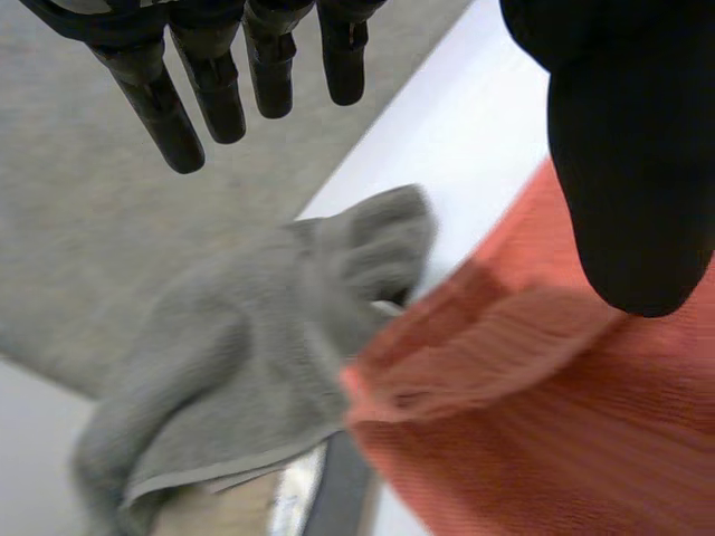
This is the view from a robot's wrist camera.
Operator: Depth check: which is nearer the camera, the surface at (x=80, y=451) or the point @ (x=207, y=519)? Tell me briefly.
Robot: Looks like the point @ (x=207, y=519).
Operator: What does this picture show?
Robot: A close view from a robot's wrist shows black gripper fingers above a reddish-orange cloth and a crumpled grey cloth at the edge of a white surface.
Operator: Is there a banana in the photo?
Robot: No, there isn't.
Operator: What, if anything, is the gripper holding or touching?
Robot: The gripper doesn't appear to be holding anything, though one black finger overlaps the reddish-orange cloth in view.
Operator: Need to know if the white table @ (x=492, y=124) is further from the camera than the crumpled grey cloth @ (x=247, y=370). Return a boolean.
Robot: True
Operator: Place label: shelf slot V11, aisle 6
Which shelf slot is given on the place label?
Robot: The shelf slot given is V11.
